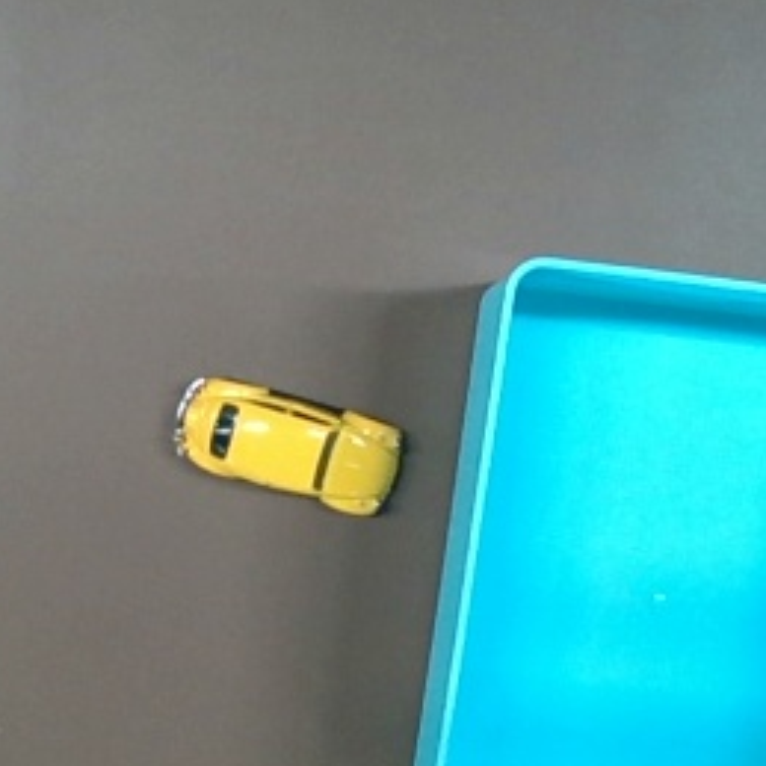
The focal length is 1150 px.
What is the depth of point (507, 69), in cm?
53.7
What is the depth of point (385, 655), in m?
0.587
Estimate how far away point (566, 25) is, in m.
0.534
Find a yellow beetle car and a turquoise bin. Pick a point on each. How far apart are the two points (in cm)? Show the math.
Yellow beetle car: at (267, 439), depth ≈ 53.9 cm
Turquoise bin: at (755, 513), depth ≈ 57.2 cm
Gap in the image plane ≈ 24.8 cm
Depth gap = 57.2 − 53.9 = 3.3 cm
Total distance = √(gap in the image plane² + depth gap²) = √(24.8² + 3.3²) = 25.0 cm
